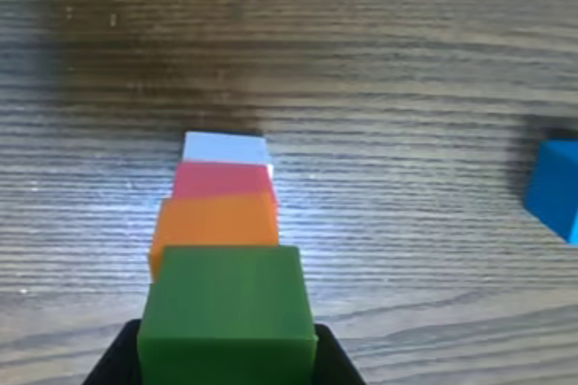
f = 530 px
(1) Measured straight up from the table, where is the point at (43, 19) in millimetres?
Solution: ~0 mm
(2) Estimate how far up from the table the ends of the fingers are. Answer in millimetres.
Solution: ~87 mm
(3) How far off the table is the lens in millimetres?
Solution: ~167 mm
